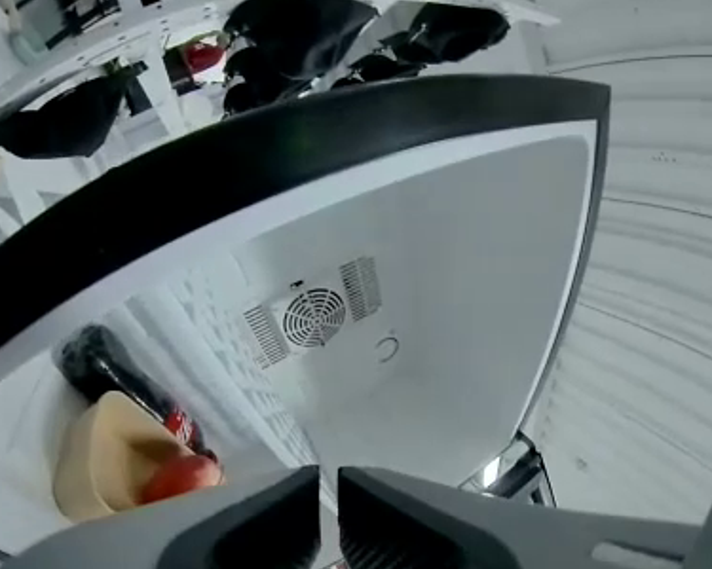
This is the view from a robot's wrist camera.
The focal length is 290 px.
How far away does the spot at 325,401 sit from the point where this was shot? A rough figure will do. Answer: approx. 42 cm
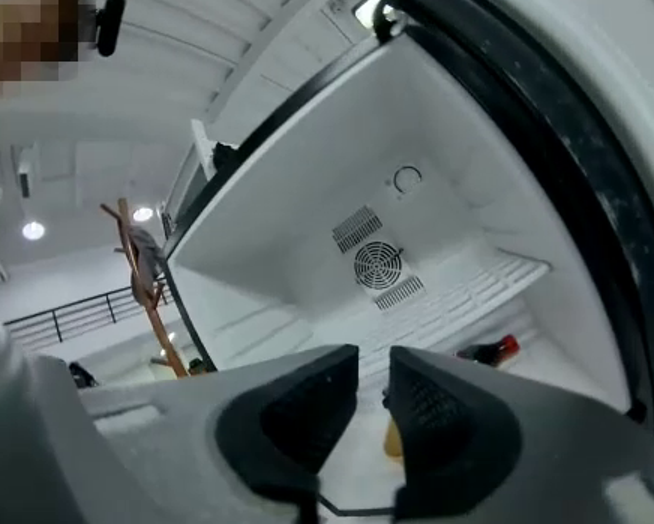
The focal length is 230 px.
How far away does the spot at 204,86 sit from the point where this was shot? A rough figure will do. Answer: approx. 146 cm
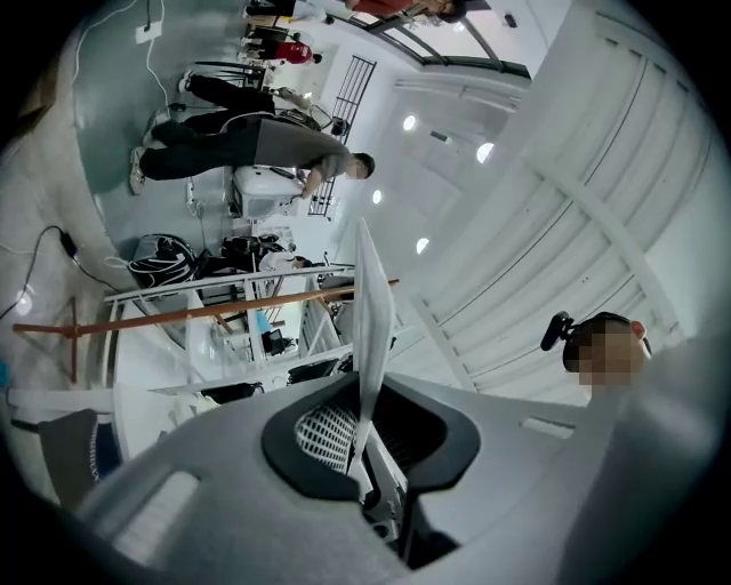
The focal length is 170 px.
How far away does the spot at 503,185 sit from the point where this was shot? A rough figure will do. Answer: approx. 109 cm
